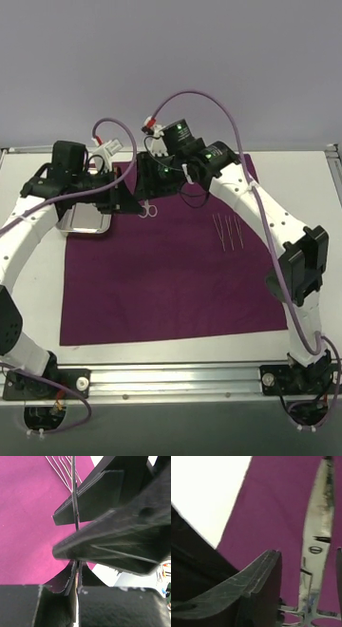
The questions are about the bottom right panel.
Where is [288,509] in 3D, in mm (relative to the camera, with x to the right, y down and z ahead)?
(48, -48, 409)

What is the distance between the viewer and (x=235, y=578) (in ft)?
0.340

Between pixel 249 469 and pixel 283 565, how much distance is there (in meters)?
0.160

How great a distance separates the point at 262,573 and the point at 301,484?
0.986ft

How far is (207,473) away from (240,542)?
0.136m

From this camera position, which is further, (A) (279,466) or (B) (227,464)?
(B) (227,464)

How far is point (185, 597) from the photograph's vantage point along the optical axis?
0.128m

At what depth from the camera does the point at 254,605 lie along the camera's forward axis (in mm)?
93

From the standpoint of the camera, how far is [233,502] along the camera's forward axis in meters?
0.477

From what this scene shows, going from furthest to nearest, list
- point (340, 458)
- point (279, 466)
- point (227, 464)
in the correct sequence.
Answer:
point (227, 464) → point (279, 466) → point (340, 458)

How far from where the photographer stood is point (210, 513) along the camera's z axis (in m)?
0.518

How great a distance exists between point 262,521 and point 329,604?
16.3 centimetres

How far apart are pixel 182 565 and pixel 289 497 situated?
296mm

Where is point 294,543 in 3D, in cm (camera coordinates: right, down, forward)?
(5.7, 0.3, 41.4)

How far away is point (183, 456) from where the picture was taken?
53.9 centimetres

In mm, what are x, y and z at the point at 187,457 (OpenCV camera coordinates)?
(-126, -156, 532)

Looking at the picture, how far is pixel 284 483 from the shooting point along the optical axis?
0.405m

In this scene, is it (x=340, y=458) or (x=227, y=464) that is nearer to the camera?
(x=340, y=458)

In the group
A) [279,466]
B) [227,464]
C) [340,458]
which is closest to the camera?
[340,458]

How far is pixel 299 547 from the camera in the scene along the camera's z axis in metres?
0.409

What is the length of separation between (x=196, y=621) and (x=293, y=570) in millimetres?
381

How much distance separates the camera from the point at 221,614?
0.065 meters
